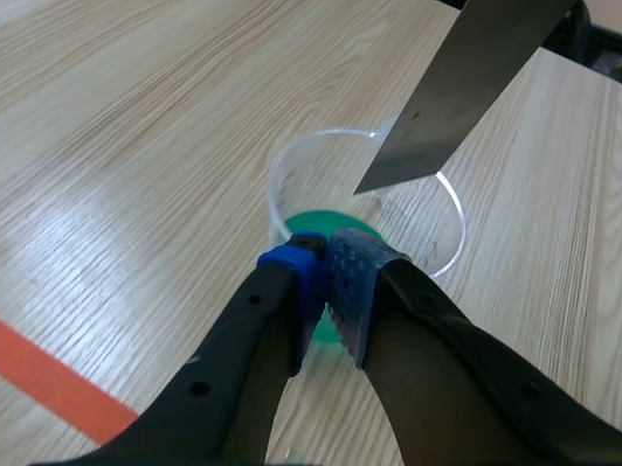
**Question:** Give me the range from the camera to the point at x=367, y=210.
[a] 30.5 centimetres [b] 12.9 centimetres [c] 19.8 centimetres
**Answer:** [a] 30.5 centimetres

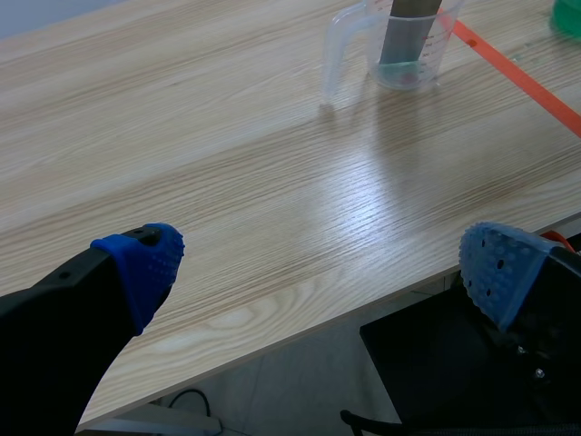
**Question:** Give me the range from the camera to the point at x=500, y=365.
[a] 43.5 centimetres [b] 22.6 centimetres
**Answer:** [a] 43.5 centimetres

